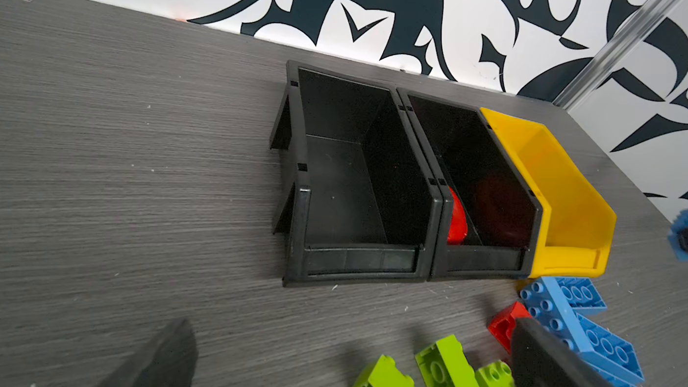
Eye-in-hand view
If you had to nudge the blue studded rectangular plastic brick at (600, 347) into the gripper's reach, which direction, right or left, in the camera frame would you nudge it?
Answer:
left
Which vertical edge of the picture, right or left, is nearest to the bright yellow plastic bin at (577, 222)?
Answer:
right
